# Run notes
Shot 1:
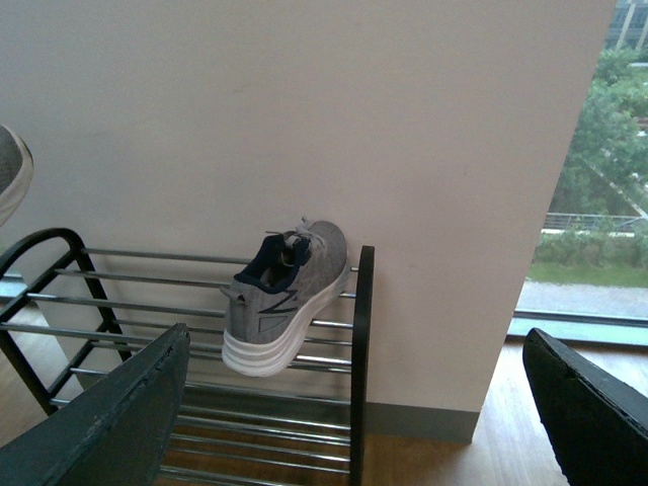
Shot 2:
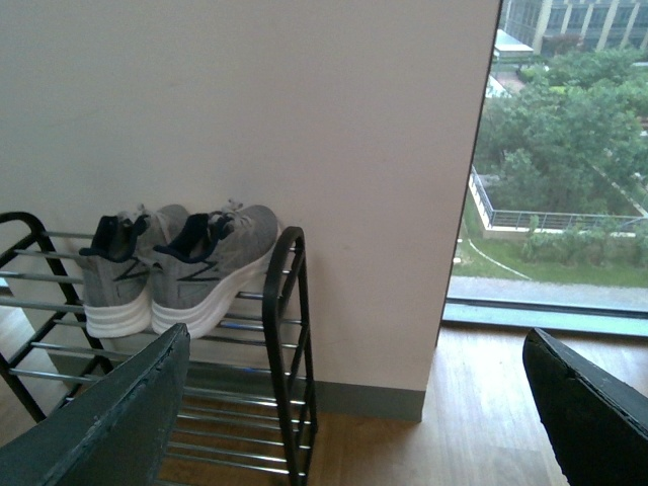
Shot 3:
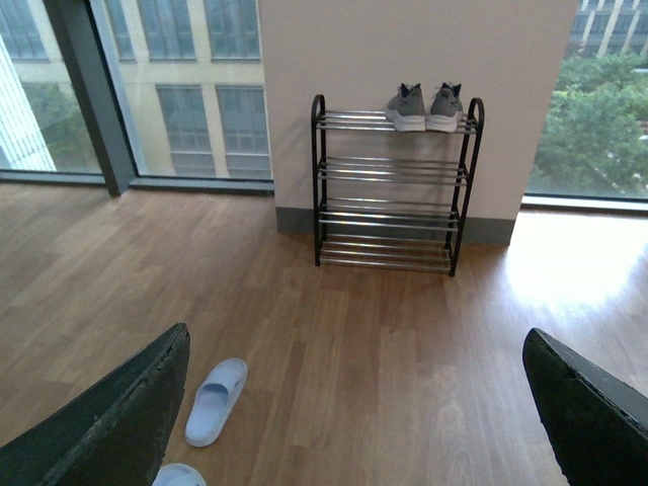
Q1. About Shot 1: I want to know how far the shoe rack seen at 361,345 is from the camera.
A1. 17.4 inches

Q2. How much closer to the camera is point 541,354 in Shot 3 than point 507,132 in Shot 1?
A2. 17.3 inches

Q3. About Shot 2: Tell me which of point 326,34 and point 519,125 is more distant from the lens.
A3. Point 519,125

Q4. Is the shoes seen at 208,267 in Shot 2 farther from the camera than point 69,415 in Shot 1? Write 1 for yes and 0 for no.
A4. 1

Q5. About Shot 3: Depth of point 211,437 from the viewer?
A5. 34.5 inches

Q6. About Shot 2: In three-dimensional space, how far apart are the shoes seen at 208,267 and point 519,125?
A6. 31.1 inches

